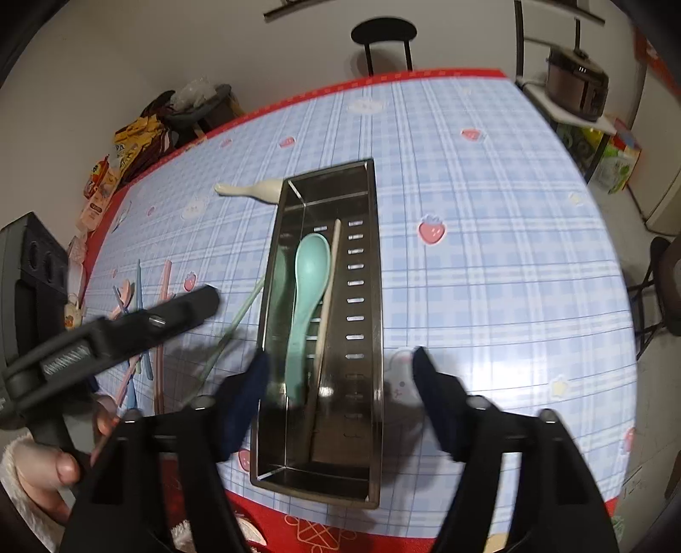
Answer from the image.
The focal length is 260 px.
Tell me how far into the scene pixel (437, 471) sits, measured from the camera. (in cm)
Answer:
14.6 cm
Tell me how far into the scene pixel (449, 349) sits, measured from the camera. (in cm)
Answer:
18.1 cm
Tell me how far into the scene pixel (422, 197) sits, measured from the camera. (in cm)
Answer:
24.1 cm
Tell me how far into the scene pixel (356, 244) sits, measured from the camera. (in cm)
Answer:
24.3 cm
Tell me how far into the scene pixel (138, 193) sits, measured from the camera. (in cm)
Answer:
54.7 cm
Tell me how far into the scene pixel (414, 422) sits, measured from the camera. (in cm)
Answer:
16.8 cm
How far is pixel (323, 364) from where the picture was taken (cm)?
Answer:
20.8 cm
